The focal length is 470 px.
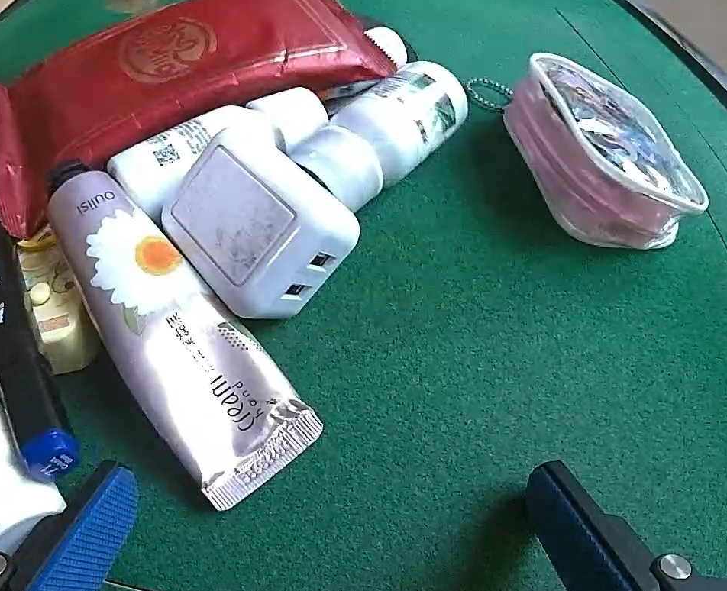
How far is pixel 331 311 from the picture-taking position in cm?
14.3

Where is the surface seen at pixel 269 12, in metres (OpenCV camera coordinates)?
(-0.037, -0.121, 0.171)

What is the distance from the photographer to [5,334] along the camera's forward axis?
98mm

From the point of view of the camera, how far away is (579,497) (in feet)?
0.288

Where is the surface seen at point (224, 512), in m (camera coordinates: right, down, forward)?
(-0.035, 0.054, 0.105)

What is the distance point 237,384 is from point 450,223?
0.097 meters

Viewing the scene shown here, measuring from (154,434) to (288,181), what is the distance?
0.255 ft

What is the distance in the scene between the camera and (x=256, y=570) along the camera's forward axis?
0.319ft

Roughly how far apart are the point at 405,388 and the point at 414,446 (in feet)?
0.056

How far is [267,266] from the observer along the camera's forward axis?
0.382 feet

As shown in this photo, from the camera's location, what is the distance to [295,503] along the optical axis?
0.108m

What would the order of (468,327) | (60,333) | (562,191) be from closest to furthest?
(60,333)
(468,327)
(562,191)

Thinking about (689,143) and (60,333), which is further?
(689,143)

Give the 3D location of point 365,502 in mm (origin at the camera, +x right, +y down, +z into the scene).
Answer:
(1, 51, 109)

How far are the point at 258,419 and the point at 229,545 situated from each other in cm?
3.3

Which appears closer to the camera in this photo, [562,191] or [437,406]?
[437,406]

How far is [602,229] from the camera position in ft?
0.524

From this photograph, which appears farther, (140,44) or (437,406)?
(140,44)

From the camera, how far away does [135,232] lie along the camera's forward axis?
118 millimetres

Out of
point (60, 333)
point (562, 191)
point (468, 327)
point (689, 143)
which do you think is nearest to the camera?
point (60, 333)

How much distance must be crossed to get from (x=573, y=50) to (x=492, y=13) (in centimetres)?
7.4

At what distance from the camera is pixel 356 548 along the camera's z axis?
0.102 m

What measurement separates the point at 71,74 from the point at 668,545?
0.855ft
